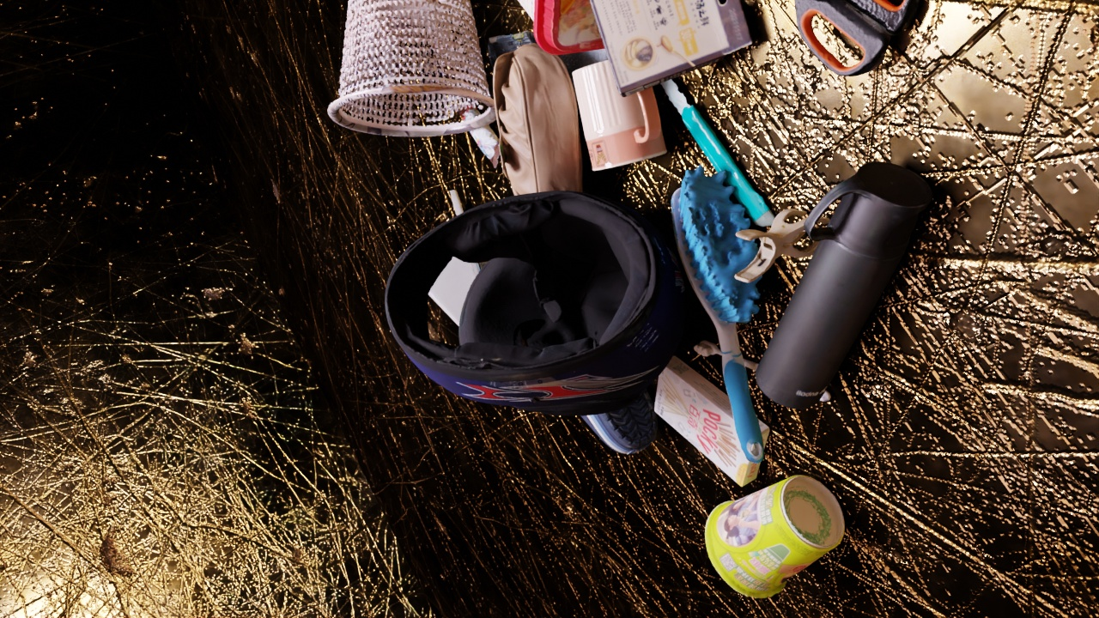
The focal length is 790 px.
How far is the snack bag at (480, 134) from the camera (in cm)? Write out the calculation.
Edge pixels: (464, 111), (499, 158)
Real size: about 8.7 cm
Size in pixels = sqrt((499 - 464)^2 + (158 - 111)^2) = 59 px
Distance = focal length * real size / size in pixels = 790 * 8.7 / 59 = 116.5 cm
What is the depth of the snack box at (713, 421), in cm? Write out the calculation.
Edge pixels: (658, 377), (759, 465)
Real size: about 16.1 cm
Size in pixels = sqrt((759 - 658)^2 + (465 - 377)^2) = 134 px
Distance = focal length * real size / size in pixels = 790 * 16.1 / 134 = 94.9 cm
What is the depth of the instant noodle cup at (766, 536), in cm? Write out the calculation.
Edge pixels: (717, 573), (826, 487)
Real size: about 14.9 cm
Size in pixels = sqrt((826 - 717)^2 + (573 - 487)^2) = 139 px
Distance = focal length * real size / size in pixels = 790 * 14.9 / 139 = 84.7 cm
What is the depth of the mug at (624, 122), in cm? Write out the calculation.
Edge pixels: (607, 59), (629, 164)
Real size: about 11.2 cm
Size in pixels = sqrt((629 - 607)^2 + (164 - 59)^2) = 107 px
Distance = focal length * real size / size in pixels = 790 * 11.2 / 107 = 82.7 cm
